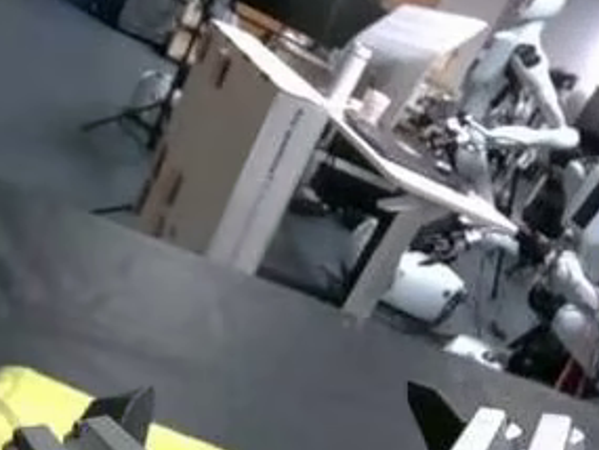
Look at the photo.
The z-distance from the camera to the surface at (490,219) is 159 cm.
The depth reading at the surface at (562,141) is 280 cm.
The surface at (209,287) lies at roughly 61 cm from the camera.
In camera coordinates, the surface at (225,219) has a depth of 132 cm.
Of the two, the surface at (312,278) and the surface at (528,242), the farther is the surface at (312,278).
